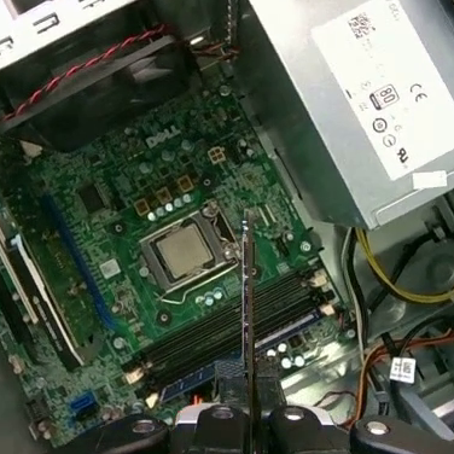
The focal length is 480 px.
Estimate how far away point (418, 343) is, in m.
0.320
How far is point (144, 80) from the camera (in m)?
0.273
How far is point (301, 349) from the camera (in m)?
0.352
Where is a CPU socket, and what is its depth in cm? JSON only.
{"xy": [190, 251], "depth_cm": 35.3}
